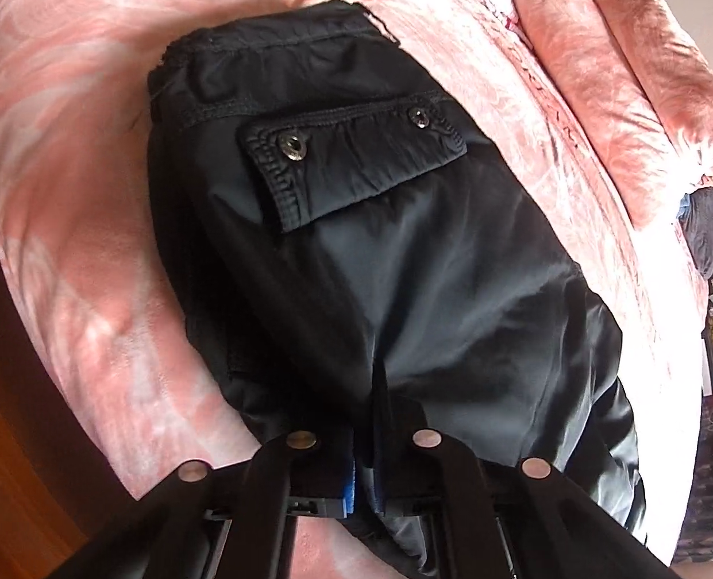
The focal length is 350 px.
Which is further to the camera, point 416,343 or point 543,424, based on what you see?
point 543,424

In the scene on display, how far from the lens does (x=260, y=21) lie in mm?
143

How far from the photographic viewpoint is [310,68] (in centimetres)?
15.2

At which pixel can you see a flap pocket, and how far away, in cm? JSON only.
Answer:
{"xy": [356, 164], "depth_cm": 13.9}

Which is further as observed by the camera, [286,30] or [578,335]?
[578,335]

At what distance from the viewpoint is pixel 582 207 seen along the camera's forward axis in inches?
15.19

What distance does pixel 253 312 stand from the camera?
12.7 cm

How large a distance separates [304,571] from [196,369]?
10.6 centimetres

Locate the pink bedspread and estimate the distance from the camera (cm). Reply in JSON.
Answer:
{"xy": [74, 244], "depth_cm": 11.3}

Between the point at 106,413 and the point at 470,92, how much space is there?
395 mm

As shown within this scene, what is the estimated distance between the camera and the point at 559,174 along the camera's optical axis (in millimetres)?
373

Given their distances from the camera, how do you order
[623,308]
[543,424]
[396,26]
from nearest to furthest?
[543,424], [396,26], [623,308]

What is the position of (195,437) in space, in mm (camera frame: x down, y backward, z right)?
(59, -120, -64)

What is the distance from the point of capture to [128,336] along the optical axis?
0.117 m

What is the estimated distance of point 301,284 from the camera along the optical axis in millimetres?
119

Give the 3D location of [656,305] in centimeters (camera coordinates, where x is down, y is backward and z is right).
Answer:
(4.0, -50.3, 59.1)

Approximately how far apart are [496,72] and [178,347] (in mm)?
483

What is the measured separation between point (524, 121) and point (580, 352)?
31.3 centimetres

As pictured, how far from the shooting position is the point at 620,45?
0.427 meters
